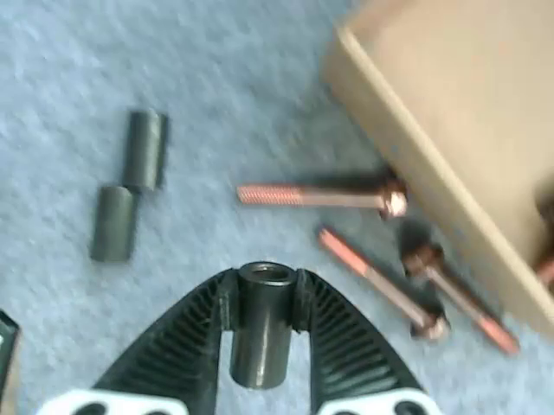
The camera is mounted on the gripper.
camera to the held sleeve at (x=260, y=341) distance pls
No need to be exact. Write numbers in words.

Five inches

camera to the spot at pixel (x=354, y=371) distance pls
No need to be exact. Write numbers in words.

Three inches

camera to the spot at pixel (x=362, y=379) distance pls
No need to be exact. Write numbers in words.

Three inches

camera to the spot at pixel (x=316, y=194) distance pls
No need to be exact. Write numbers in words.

Seven inches

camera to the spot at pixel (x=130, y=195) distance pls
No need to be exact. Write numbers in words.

Seven inches

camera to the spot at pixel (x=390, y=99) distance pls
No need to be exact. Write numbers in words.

Five inches

